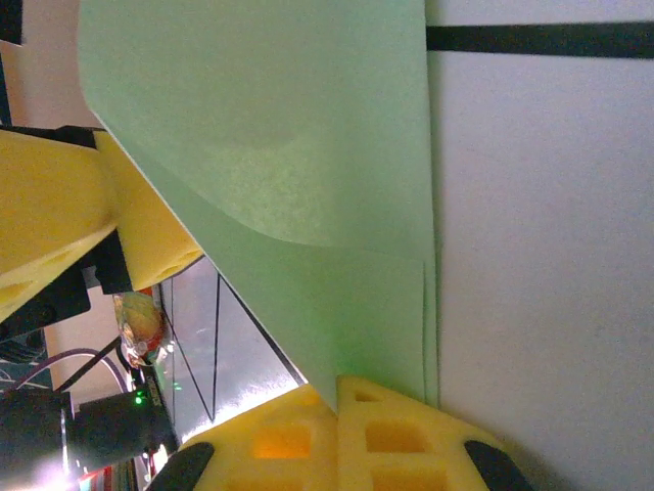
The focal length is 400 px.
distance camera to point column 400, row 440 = 7 cm.
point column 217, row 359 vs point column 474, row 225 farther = Point column 217, row 359.
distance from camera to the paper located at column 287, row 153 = 8 cm.
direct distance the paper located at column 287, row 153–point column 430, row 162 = 3 cm.
